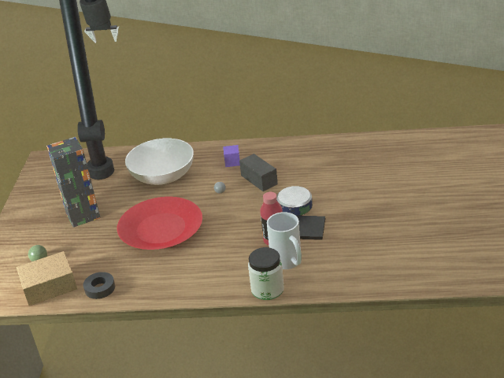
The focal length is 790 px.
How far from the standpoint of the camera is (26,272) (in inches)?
67.94

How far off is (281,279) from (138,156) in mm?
649

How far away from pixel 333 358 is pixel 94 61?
2803 millimetres

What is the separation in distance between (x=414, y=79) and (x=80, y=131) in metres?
2.62

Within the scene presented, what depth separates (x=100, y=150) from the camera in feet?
6.75

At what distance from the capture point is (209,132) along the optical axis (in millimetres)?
3985

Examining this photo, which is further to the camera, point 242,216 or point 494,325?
point 494,325

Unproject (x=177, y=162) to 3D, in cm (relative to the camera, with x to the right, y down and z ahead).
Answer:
(-19.9, -7.0, 210.6)

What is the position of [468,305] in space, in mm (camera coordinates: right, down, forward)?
(445, 241, 1623)

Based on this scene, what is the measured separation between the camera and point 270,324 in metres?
2.85

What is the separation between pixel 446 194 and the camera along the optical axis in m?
1.90

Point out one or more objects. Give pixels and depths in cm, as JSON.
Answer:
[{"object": "block", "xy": [231, 156], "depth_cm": 206.6}]

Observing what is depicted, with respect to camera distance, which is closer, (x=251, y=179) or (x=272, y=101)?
(x=251, y=179)

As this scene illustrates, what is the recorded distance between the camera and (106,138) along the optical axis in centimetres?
403.4

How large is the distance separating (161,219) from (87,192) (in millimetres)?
190

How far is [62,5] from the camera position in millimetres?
1900

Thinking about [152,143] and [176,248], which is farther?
[152,143]

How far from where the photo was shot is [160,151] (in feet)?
6.97
